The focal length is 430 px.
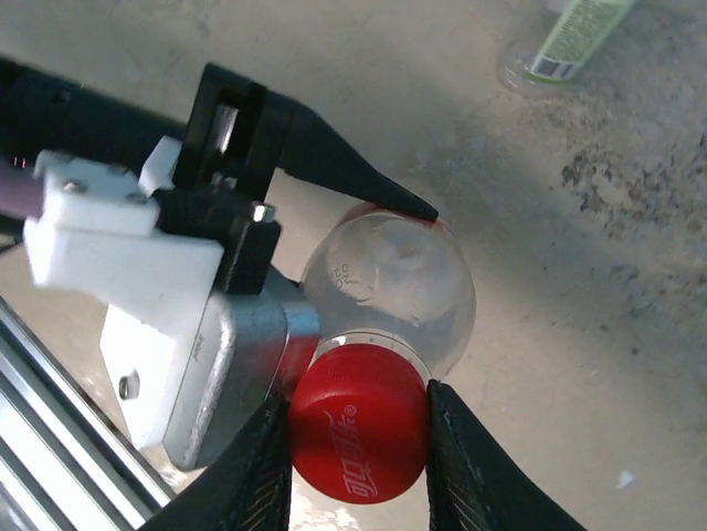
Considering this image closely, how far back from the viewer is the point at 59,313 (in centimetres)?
33.5

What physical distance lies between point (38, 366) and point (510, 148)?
411 millimetres

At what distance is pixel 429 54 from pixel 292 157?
11.21 inches

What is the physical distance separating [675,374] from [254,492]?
36.2 cm

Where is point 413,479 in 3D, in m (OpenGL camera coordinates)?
(0.008, -0.029, -0.058)

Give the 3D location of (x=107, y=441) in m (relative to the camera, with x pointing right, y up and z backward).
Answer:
(-0.185, -0.134, -0.322)

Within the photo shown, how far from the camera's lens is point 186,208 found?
0.08m

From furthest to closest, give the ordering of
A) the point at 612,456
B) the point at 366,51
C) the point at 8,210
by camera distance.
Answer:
1. the point at 366,51
2. the point at 612,456
3. the point at 8,210

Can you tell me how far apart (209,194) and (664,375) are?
364 millimetres

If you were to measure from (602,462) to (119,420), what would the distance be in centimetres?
35.7

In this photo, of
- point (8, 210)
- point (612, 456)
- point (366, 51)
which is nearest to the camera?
point (8, 210)

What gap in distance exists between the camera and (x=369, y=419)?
0.08 m

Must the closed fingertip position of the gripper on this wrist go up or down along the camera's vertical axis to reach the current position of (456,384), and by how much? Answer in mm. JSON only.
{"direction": "down", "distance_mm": 57}

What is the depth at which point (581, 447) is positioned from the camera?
312 millimetres

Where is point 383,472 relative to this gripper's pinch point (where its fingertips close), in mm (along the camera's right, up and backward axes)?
(3, 4, 36)

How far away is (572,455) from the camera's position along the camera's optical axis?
311 mm

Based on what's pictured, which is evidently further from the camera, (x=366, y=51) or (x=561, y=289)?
(x=366, y=51)

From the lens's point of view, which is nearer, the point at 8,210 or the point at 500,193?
the point at 8,210

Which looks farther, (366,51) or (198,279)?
(366,51)

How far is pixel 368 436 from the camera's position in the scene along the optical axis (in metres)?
0.08

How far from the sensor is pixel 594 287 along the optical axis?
331mm

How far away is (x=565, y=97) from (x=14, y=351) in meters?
0.49

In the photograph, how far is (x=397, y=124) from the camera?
0.35 meters

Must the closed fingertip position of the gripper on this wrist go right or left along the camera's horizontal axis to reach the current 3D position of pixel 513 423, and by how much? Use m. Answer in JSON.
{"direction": "right", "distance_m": 0.115}

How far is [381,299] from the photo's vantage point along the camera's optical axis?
137 millimetres

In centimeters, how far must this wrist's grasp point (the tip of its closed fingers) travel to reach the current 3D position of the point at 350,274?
5.4

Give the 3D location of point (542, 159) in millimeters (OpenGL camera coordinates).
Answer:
(153, 83, -348)
